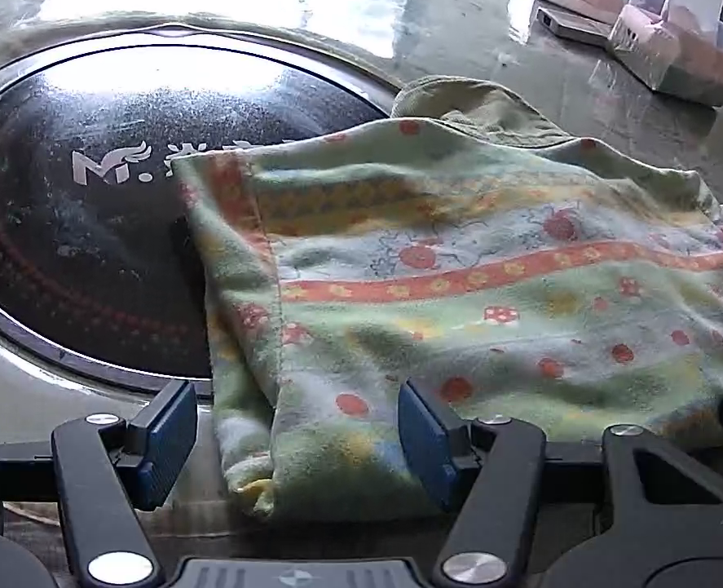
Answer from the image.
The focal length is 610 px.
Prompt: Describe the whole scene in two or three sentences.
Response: A folded piece of light green fabric with red, orange and yellow patterns lies partly over a round, glossy black surface with pale lettering. A two-jawed gripper with blue pads reaches in from the bottom of the view. Some pale pink and white items sit on the shiny surface in the top right corner.

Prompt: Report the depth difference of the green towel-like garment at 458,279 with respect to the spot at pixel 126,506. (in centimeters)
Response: The green towel-like garment at 458,279 is 14.5 cm farther back.

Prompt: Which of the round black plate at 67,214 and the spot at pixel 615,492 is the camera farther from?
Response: The round black plate at 67,214, I'd say.

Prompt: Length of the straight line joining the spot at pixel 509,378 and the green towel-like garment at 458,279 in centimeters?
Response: roughly 5.0 cm

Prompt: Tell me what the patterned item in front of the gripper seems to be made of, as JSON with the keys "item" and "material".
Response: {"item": "patterned item", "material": "soft fabric"}

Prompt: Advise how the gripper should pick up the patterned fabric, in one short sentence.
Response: Pinch a folded edge between the jaws and lift it slowly so the folds stay together.

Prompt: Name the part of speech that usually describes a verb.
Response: An adverb

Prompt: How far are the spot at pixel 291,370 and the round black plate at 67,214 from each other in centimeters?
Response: My estimate is 11.4 cm.

